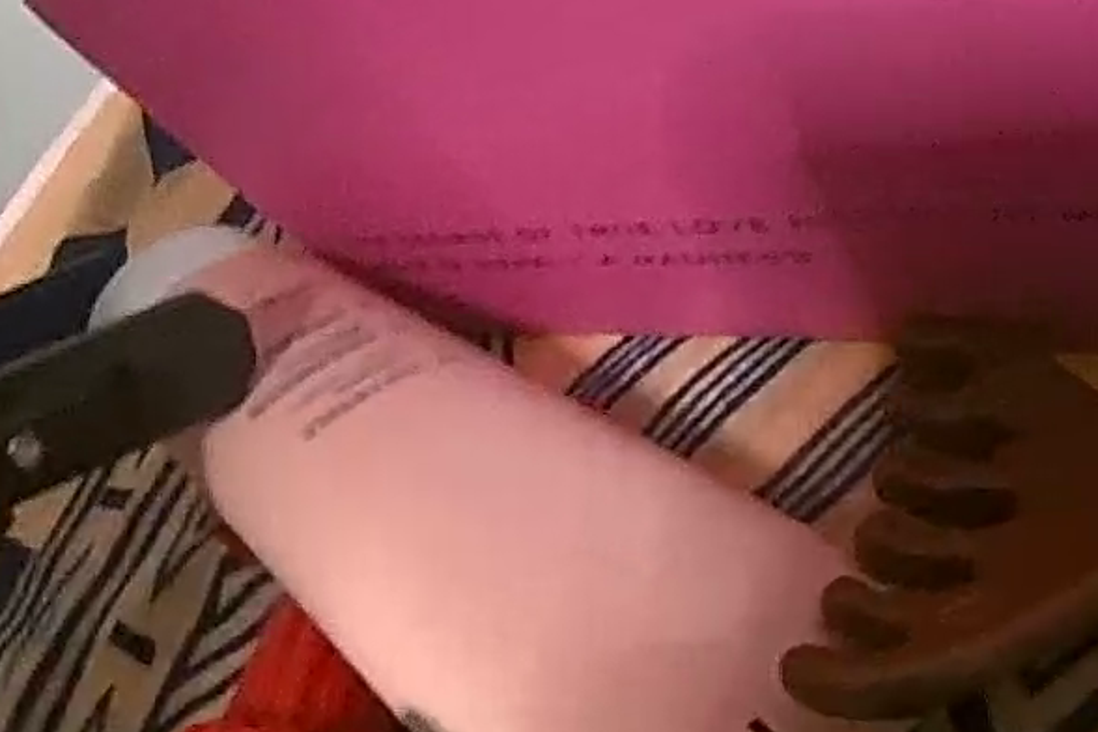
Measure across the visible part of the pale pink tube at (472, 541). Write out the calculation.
True span ≈ 4.7 cm
Edge pixels: (343, 652), (611, 423)
Apparent span = √((611 - 343)² + (652 - 423)²) = 353 px
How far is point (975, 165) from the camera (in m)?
0.124
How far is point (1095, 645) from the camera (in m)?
0.129
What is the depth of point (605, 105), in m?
0.139
